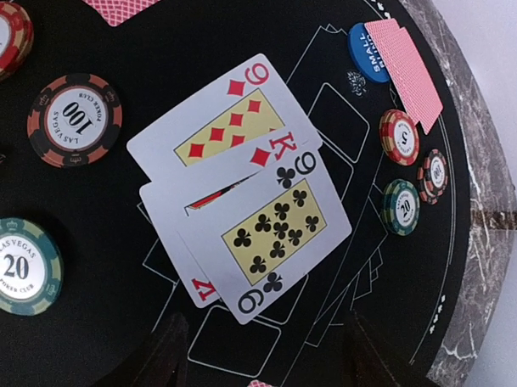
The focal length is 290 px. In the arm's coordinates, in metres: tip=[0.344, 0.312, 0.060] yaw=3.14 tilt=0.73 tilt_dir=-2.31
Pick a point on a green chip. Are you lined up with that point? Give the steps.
Green chip: at (30, 263)
Where the gripper would land if it went straight down: (218, 297)
Error right in the image ≈ -0.083 m
Error up in the image ≈ 0.021 m
Image right, in the arm's axes = (cos(yaw), sin(yaw)) = (cos(3.14), sin(3.14)) = (-1.000, 0.002)
Image up, in the arm's axes = (-sin(yaw), cos(yaw)) = (-0.002, -1.000)
Move = error right * image right + error up * image up = -0.083 * (-1.000, 0.002) + 0.021 * (-0.002, -1.000) = (0.083, -0.021) m
New position = tip + move = (0.344, 0.312) + (0.083, -0.021) = (0.427, 0.291) m
Length of the move = sqrt(0.083^2 + (-0.021)^2) = 0.086 m
Lined up (within 0.02 m)? 0.086 >= 0.02, so no
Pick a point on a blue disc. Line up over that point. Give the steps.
Blue disc: at (365, 55)
Where the gripper would land if it went straight down: (218, 297)
Error right in the image ≈ 0.104 m
Error up in the image ≈ 0.149 m
Image right, in the arm's axes = (cos(yaw), sin(yaw)) = (cos(3.14), sin(3.14)) = (-1.000, 0.002)
Image up, in the arm's axes = (-sin(yaw), cos(yaw)) = (-0.002, -1.000)
Move = error right * image right + error up * image up = 0.104 * (-1.000, 0.002) + 0.149 * (-0.002, -1.000) = (-0.104, -0.149) m
New position = tip + move = (0.344, 0.312) + (-0.104, -0.149) = (0.240, 0.163) m
Length of the move = sqrt((-0.104)^2 + (-0.149)^2) = 0.182 m
Lined up before moving (within 0.02 m)? 0.182 >= 0.02, so no
